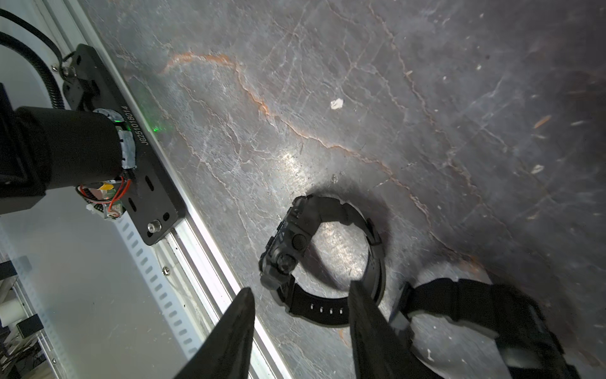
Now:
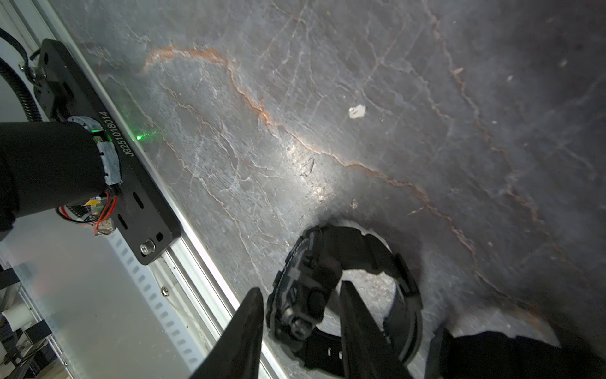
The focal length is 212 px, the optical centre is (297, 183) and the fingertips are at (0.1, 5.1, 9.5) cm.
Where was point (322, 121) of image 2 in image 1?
[310, 112]
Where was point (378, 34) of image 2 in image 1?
[352, 45]
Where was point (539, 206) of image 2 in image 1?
[471, 174]
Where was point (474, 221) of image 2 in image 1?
[426, 189]
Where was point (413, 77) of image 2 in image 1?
[378, 77]
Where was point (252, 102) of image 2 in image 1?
[254, 97]
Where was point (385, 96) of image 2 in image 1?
[357, 91]
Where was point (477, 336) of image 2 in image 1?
[430, 283]
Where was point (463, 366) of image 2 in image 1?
[416, 303]
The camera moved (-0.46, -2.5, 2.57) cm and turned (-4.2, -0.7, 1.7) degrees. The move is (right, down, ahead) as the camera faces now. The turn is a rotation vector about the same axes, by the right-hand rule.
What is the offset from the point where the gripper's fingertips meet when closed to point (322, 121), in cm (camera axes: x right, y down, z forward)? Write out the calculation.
Match in image 1: (310, 112)
Lens distortion: small
With the camera's turn undone = (310, 112) rotated by (4.2, 0.7, -1.7) degrees = (311, 94)
Shift in y = 94 - 121 = -27 px
Pixels from centre = 94 - 183 = -89 px
Depth = (focal length * move down - pixels from centre * move ahead) / shift = (212 * (-2.5) - (-89) * 2.57) / (-27) = (-530 - (-228.73)) / (-27) = -301.27 / (-27) = 11.2 cm
Right of the camera ~ 1.3 cm
Down from the camera ~ -3.0 cm
From the fingertips = (right, down, depth) - fingertips = (1.3, -3.0, 11.2) - (0.1, 5.1, 9.5) = (1.2, -8.1, 1.7) cm
Between the fingers? no
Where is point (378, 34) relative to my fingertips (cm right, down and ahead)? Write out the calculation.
Match in image 1: (352, 45)
Lens distortion: small
With the camera's turn undone = (352, 45) rotated by (4.2, 0.7, -1.7) degrees = (353, 19)
Shift in x = 353 - 378 = -25 px
Pixels from centre = 353 - 297 = 56 px
Depth = (focal length * move right - pixels from centre * move ahead) / shift = (212 * (-0.46) - 56 * 2.57) / (-25) = (-97.52 - 143.92) / (-25) = -241.44 / (-25) = 9.7 cm
Right of the camera ~ 3.7 cm
Down from the camera ~ -6.3 cm
From the fingertips = (right, down, depth) - fingertips = (3.7, -6.3, 9.7) - (0.1, 5.1, 9.5) = (3.6, -11.4, 0.2) cm
Between the fingers? no
